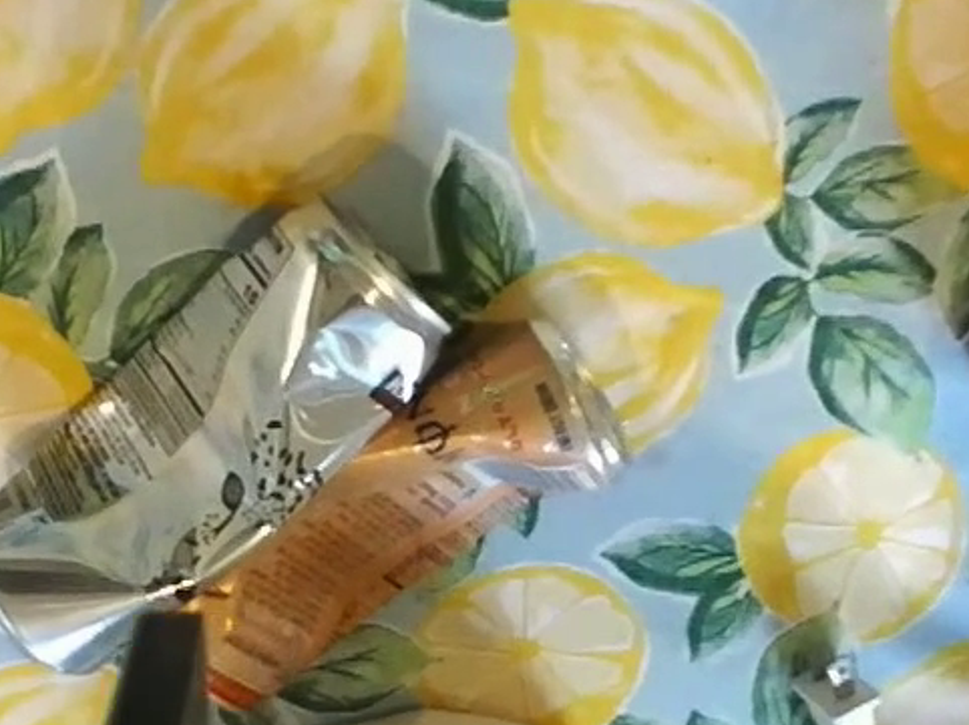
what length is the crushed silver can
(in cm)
14.5 cm.
